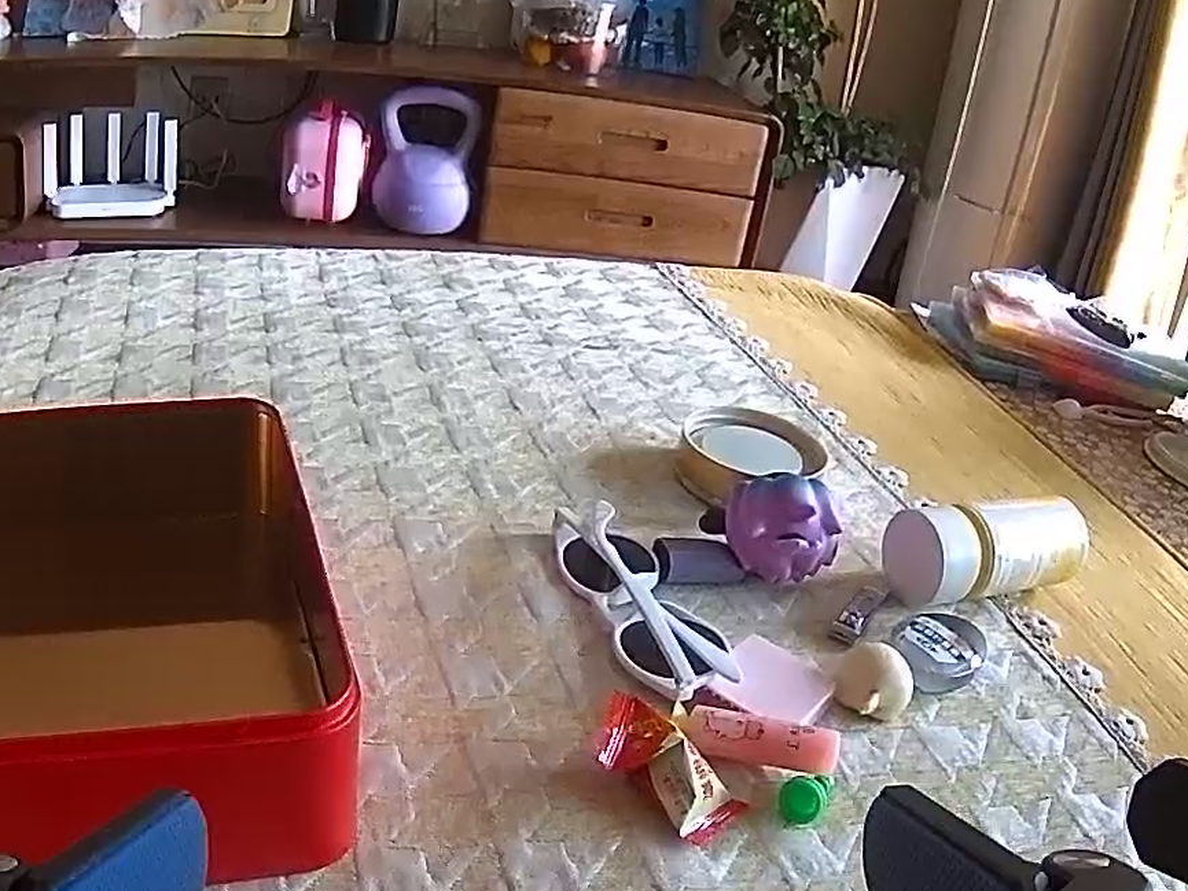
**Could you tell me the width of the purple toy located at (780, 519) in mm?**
The real-world width of the purple toy located at (780, 519) is close to 49 millimeters.

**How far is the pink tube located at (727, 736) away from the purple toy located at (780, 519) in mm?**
Between the pink tube located at (727, 736) and the purple toy located at (780, 519), the distance is 117 millimeters.

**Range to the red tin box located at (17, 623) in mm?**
From where the picture was taken, the red tin box located at (17, 623) is about 348 millimeters away.

